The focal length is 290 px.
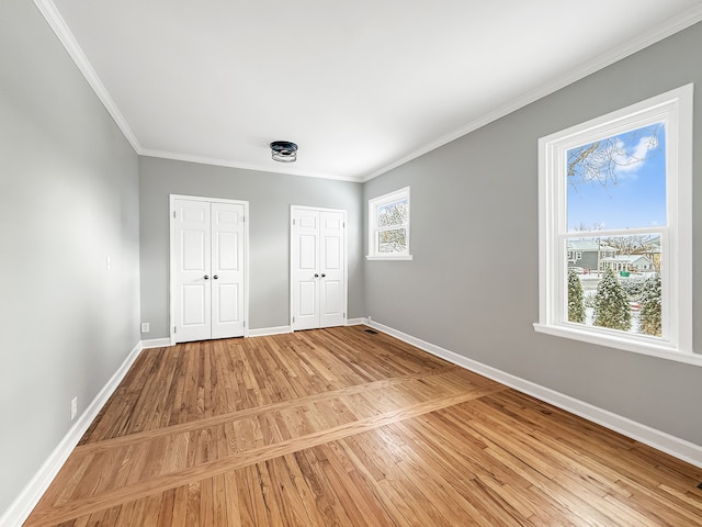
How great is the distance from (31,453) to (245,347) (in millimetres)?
2579

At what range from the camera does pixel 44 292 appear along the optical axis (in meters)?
1.61

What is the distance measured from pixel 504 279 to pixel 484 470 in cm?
171

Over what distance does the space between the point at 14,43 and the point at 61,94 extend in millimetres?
493

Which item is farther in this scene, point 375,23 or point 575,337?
point 575,337

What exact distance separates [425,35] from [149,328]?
4498 mm

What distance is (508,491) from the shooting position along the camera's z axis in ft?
5.04

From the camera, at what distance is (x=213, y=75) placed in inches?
92.7

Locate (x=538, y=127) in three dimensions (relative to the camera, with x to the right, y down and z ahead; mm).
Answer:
(1618, -1172, 2551)

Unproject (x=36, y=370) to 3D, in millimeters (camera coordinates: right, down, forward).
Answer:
(-1613, 549, 1513)

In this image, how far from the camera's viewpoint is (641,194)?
2027mm

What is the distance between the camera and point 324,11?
175 cm

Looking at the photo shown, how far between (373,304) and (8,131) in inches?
176

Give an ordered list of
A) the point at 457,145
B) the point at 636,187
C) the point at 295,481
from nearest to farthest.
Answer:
the point at 295,481 < the point at 636,187 < the point at 457,145

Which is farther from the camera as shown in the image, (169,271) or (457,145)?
(169,271)

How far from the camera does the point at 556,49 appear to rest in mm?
2053

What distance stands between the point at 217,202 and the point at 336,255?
2046 millimetres

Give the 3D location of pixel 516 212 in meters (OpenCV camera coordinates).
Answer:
(1.53, -0.47, 2.73)

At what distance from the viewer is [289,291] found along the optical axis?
15.9 ft

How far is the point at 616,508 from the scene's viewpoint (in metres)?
1.43

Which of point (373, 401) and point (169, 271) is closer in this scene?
point (373, 401)

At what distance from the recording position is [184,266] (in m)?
4.20

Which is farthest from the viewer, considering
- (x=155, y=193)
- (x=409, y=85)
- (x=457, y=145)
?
(x=155, y=193)
